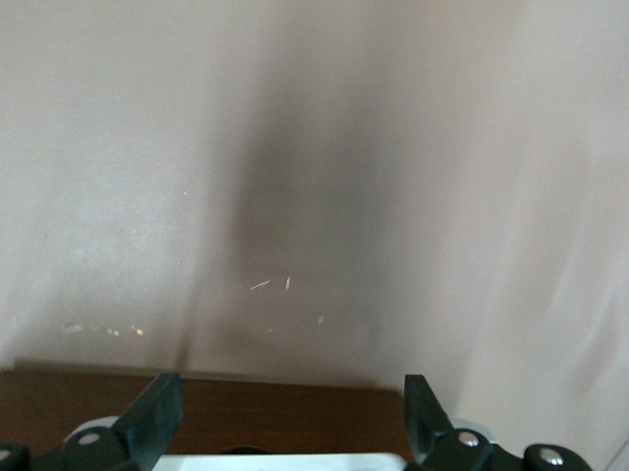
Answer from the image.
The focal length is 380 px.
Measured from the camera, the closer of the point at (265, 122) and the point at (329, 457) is the point at (329, 457).
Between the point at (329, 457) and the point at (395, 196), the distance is 8.9 in.
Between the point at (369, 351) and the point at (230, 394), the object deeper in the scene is the point at (369, 351).
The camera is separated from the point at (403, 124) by 13.5 in.
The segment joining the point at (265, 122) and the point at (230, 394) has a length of 8.7 in.
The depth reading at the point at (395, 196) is 13.9 in.
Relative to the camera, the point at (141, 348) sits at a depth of 12.1 in.
